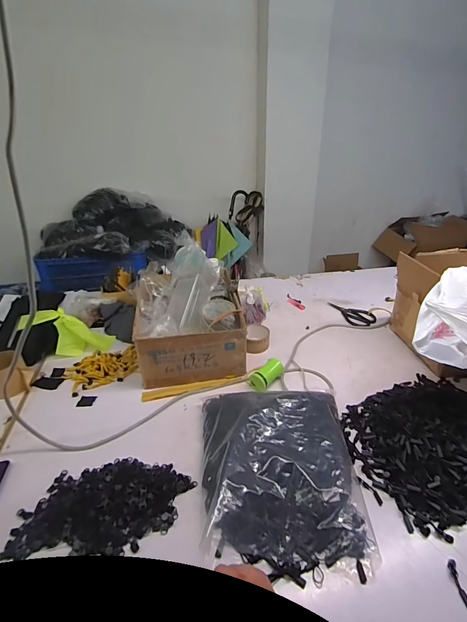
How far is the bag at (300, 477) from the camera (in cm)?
59.8
